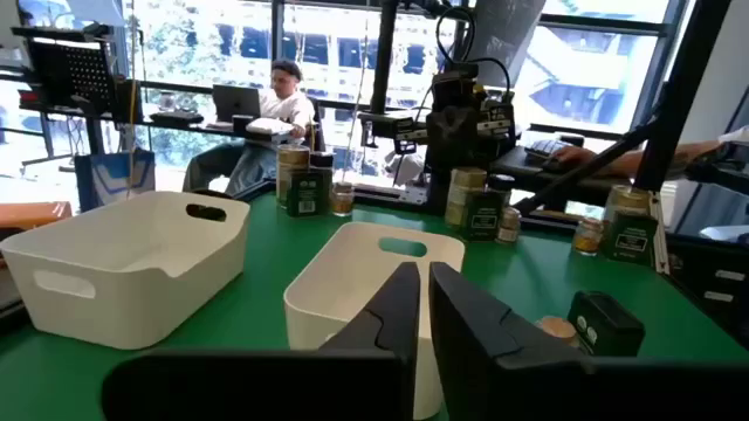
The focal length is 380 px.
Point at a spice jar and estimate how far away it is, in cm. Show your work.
Location: (589, 233)
Endpoints: (583, 254), (592, 219)
Size in the image = sqrt((592 - 583)^2 + (254 - 219)^2) = 36 px
True size ≈ 6.2 cm
Distance from the camera = focal length * true size / size in the image = 380 * 6.2 / 36 = 65.4 cm
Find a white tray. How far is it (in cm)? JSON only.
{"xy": [144, 247], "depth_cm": 47.4}
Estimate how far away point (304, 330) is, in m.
0.28
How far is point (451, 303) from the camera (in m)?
0.08
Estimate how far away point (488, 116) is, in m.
0.57
